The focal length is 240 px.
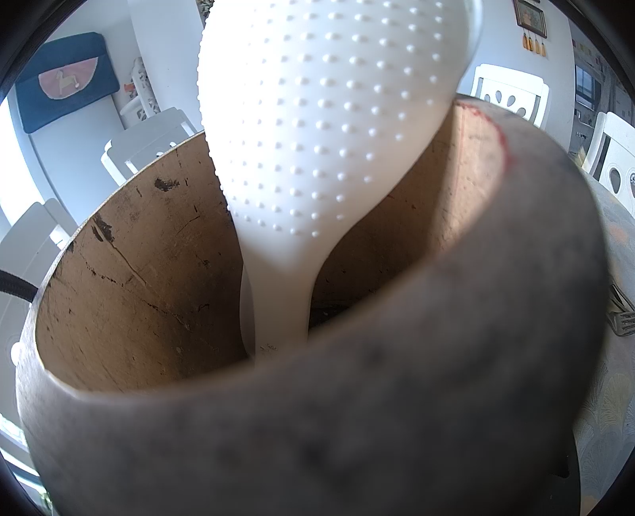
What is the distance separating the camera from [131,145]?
1.166ft

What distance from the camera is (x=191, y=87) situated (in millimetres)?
555

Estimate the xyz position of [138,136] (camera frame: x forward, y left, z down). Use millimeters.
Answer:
(376, 386, -277)

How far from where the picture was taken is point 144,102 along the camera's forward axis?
521mm

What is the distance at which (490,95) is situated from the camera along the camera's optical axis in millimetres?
530

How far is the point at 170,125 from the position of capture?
1.614 feet

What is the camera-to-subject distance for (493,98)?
52.2 centimetres

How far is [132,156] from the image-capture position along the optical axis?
35.8 cm

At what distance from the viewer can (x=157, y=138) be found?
0.440 m
